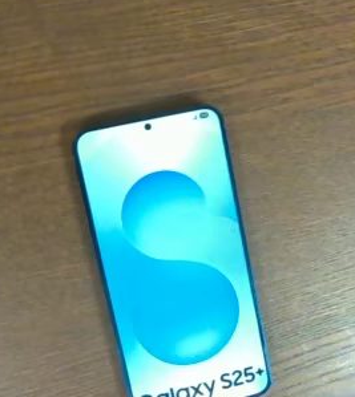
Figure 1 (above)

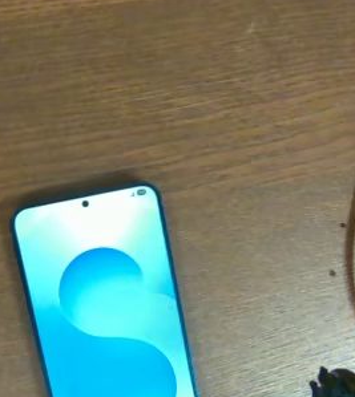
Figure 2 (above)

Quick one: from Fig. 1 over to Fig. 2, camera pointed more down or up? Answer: up
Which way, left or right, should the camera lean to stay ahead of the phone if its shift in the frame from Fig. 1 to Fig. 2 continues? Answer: left
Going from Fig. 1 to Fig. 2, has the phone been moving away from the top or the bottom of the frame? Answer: the top
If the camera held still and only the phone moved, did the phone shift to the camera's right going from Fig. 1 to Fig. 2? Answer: no
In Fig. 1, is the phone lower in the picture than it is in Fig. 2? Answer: no
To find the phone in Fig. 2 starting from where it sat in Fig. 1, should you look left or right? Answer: left
